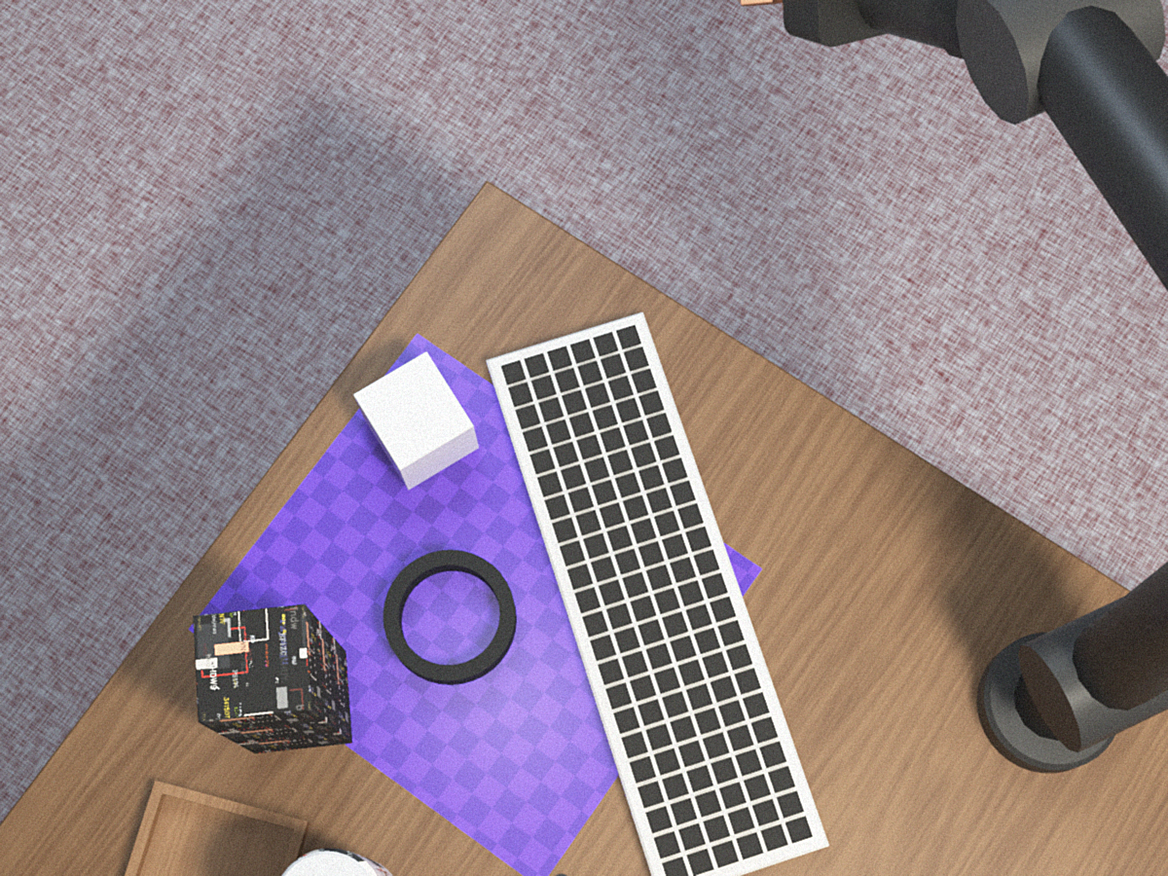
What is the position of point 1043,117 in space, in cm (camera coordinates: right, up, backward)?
(55.1, 38.4, -217.0)

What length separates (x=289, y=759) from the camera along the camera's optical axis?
1.36 meters

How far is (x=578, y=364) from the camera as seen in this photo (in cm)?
142.3

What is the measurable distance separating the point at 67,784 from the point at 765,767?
52.0 cm

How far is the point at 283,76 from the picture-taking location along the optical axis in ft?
7.20

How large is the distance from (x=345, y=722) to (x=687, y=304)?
914mm

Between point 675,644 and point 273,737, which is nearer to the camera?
point 273,737

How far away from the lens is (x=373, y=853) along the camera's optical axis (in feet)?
4.39

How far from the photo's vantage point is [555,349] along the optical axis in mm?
1423

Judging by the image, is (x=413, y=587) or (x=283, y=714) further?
(x=413, y=587)

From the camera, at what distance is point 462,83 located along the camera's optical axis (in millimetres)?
2190

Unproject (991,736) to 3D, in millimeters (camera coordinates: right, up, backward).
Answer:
(301, -220, -1338)

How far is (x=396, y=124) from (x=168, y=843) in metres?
1.08

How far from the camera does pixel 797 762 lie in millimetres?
1338

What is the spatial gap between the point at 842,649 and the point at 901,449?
166mm

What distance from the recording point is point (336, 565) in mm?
1395

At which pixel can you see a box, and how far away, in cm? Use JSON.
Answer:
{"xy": [272, 679], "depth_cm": 117.2}

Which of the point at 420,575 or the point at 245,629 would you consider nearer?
the point at 245,629
